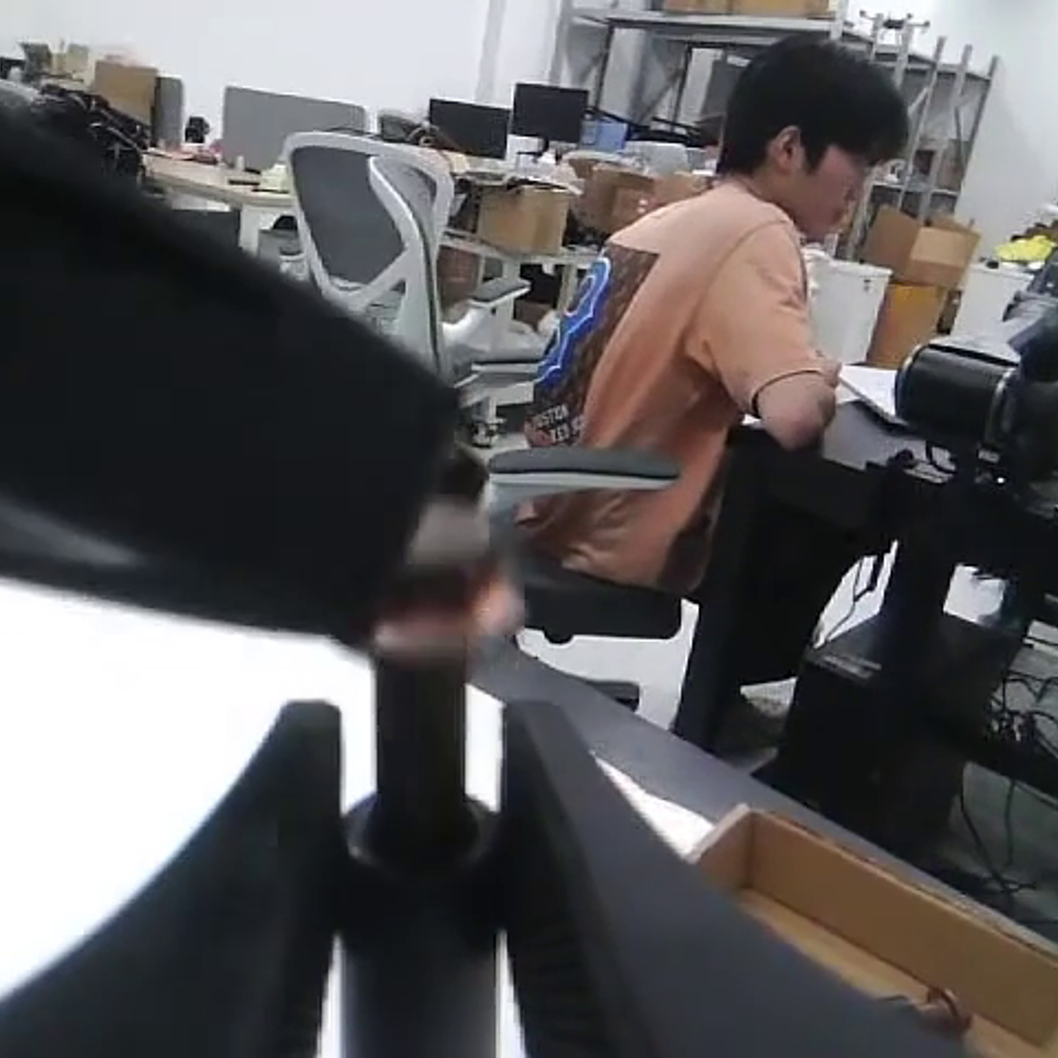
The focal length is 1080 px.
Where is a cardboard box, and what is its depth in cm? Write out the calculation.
Position in the image: (931, 254)
Opposite edges: (915, 283), (924, 225)
Apparent size = √((924 − 915)² + (283 − 225)²) = 59 px
Physical size ≈ 30.3 cm
Depth = focal length × physical size ÷ apparent size = 1080 × 30.3 ÷ 59 = 554.6 cm
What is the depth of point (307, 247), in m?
2.911
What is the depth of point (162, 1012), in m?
0.064
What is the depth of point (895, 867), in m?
0.563
